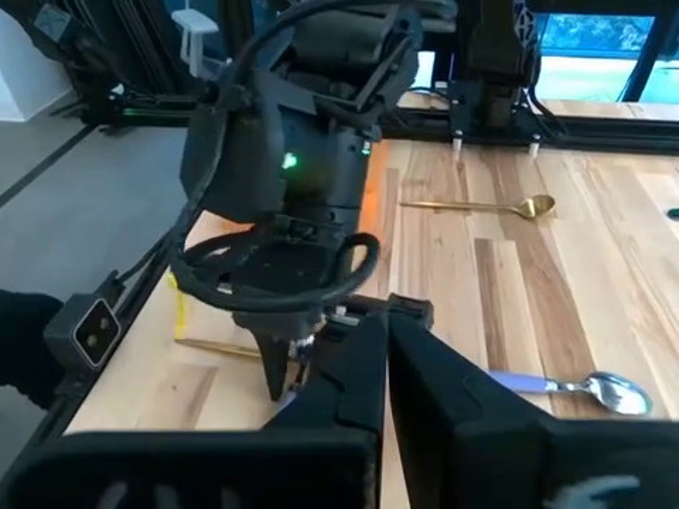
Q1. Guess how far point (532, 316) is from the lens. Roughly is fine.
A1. Depth: 17 in.

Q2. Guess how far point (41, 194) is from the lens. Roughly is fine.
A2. Depth: 83 in.

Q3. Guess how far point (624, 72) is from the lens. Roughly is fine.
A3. Depth: 119 in.

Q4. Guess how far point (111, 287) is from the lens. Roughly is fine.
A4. Depth: 16 in.

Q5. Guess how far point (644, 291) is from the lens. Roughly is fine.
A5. Depth: 17 in.

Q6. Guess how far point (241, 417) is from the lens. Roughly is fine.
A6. Depth: 14 in.

